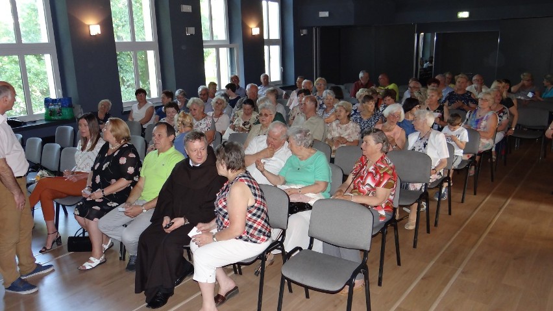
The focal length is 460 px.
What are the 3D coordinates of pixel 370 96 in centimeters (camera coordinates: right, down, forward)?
(128, -80, 621)

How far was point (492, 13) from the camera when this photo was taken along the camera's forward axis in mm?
11375

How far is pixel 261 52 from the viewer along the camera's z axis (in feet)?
39.9

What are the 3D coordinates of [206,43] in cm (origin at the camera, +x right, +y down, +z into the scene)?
(-171, -273, 1111)

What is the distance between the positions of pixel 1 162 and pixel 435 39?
1143 centimetres

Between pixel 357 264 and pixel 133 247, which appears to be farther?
pixel 133 247

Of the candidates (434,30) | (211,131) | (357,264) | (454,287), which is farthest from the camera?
(434,30)

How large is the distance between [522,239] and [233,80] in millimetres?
7157

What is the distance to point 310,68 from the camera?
13.6 m

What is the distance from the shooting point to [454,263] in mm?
4148

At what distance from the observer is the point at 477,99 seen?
7668 millimetres

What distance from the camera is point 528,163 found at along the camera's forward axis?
24.4 ft

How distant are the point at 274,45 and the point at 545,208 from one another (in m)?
9.15

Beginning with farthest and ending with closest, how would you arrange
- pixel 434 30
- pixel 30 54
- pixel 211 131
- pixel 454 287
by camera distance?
pixel 434 30 → pixel 30 54 → pixel 211 131 → pixel 454 287

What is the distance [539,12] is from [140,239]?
35.8ft

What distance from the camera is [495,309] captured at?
11.2ft

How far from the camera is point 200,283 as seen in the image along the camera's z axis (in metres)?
3.31

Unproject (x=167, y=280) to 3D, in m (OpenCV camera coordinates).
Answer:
(-0.86, 0.98, 3.60)

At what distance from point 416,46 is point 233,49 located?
16.6 feet

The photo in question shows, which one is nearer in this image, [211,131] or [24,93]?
[211,131]

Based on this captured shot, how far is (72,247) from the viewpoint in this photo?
15.3 ft

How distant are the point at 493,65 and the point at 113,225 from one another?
11.0m
